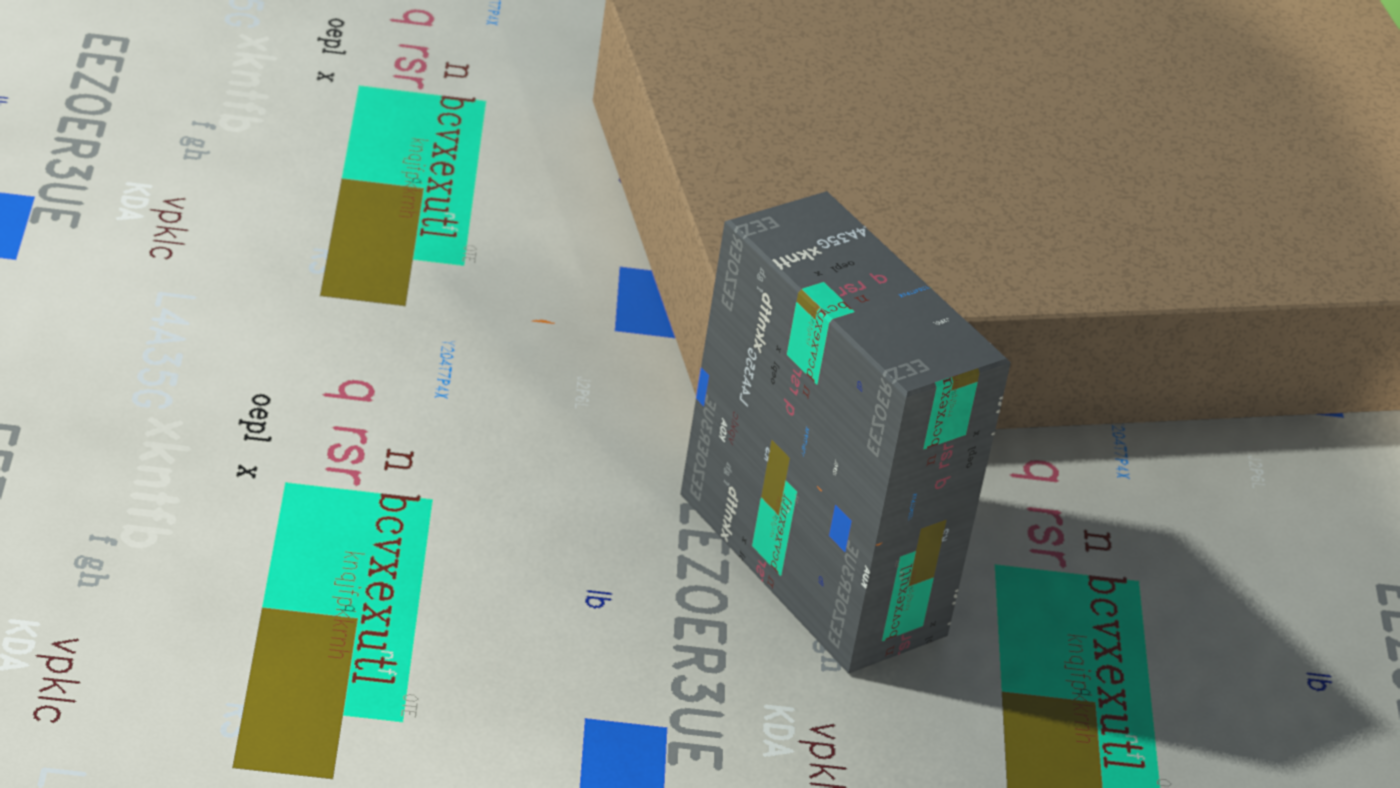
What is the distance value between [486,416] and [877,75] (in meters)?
0.152

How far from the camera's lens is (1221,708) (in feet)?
2.690

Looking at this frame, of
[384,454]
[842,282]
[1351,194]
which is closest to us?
[842,282]

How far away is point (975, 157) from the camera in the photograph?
91.8 centimetres

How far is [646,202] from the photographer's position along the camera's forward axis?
0.924m

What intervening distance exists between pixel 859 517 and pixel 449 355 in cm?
14.0

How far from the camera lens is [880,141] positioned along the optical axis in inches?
36.15

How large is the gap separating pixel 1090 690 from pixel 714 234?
148mm

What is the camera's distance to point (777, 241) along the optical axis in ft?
2.621

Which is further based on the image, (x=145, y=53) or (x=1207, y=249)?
(x=145, y=53)

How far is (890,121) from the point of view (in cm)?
92.6

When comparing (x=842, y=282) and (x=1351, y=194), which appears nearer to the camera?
(x=842, y=282)

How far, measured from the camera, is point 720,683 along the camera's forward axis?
2.642 feet

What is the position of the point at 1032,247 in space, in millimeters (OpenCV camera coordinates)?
(82, -36, 890)

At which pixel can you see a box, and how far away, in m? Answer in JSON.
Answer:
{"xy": [841, 428], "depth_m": 0.787}

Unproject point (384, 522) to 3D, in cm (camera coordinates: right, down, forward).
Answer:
(-7.3, 3.0, 83.3)

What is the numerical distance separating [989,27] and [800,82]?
64 millimetres

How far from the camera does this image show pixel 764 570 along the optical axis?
830 mm
